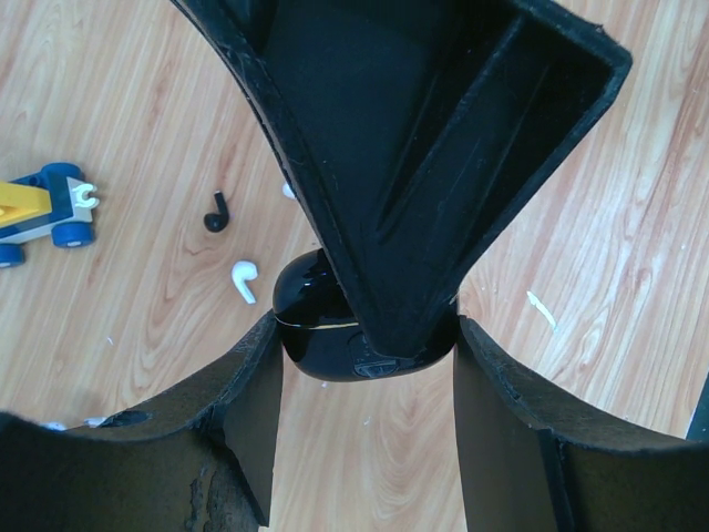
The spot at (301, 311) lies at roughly 13.0 centimetres from the camera.
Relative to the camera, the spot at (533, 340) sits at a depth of 32.0 centimetres.
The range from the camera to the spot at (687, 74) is 31.3 centimetres.
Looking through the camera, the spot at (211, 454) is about 7.5 centimetres away.
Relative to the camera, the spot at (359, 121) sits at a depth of 8.6 centimetres.
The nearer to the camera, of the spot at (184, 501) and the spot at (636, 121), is the spot at (184, 501).
